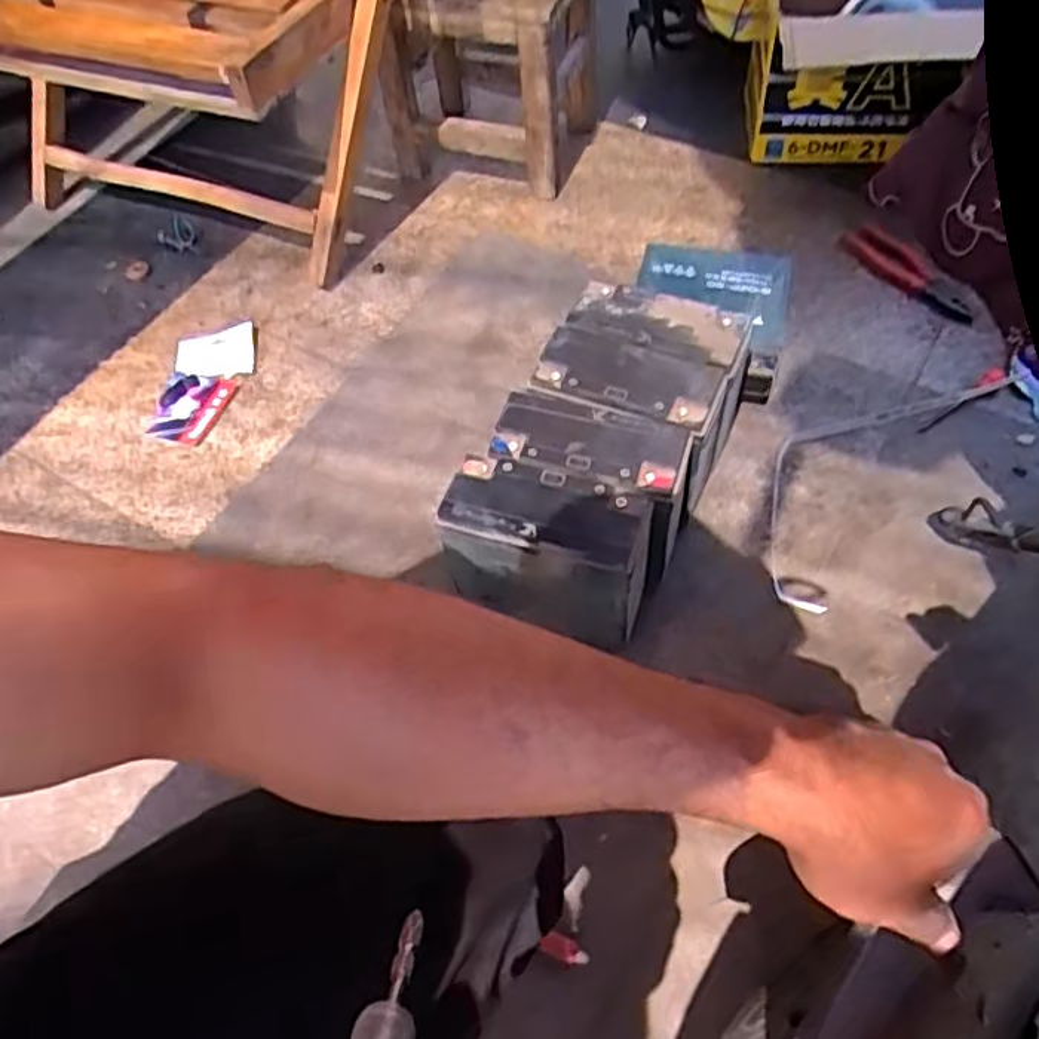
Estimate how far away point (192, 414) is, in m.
1.027
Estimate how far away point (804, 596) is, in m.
0.838
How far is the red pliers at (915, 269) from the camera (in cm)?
107.7
